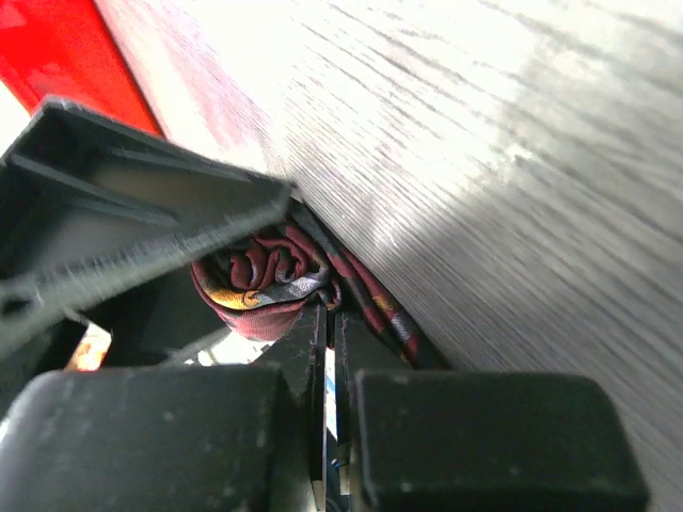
### What is the lateral distance, with direction, from the gripper tips to the fabric at (x=257, y=282)? (Unit: m) Digits only. Positive means left.
0.026

### What's the distance from my viewpoint to the fabric at (x=257, y=282)? (Unit: m) Digits only.
0.139

